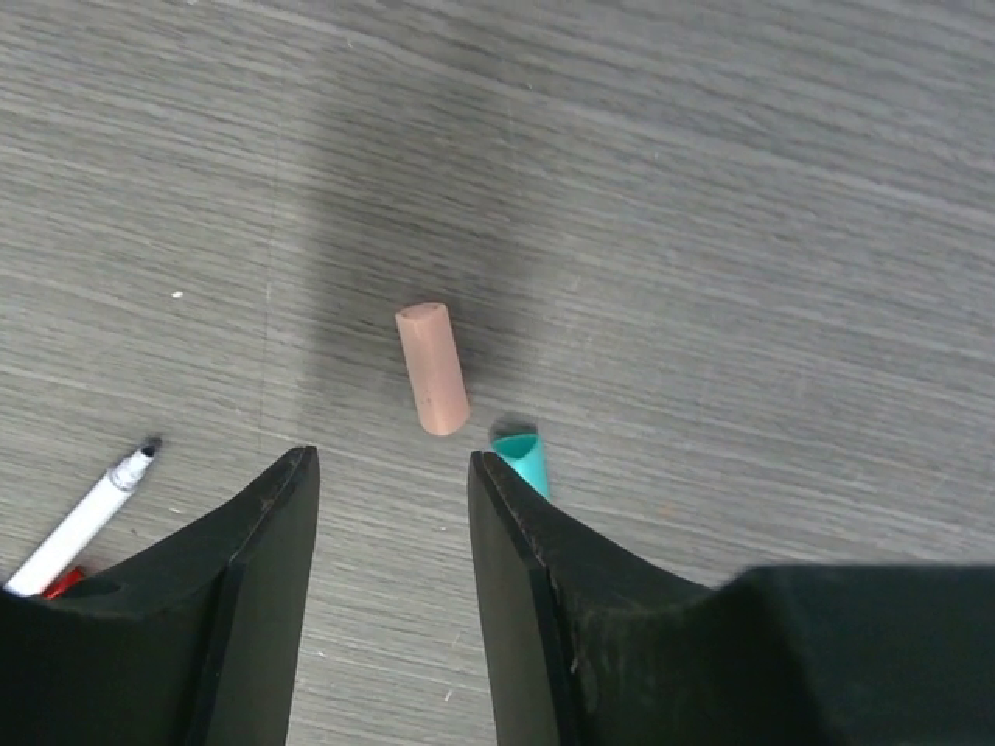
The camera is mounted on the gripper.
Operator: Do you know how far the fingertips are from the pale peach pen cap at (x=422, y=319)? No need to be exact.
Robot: 3 cm
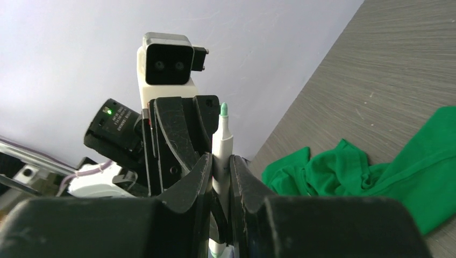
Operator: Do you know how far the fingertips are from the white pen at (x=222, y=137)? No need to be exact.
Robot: 2 cm
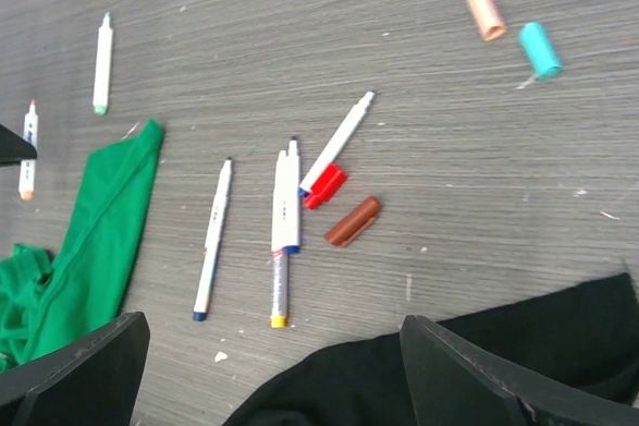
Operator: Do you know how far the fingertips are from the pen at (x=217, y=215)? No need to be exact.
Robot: 23 cm
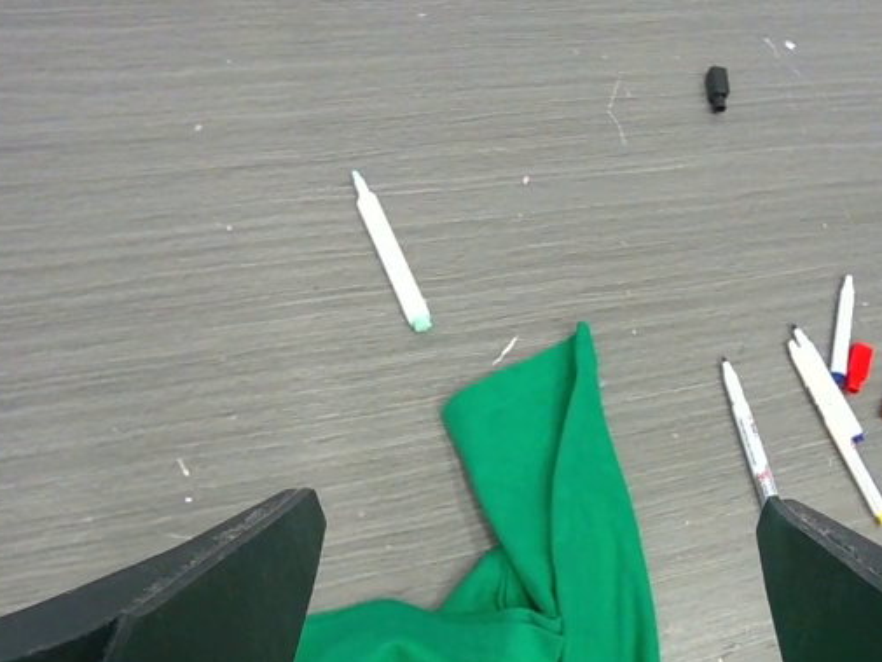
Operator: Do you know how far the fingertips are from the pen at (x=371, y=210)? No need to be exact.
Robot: 35 cm
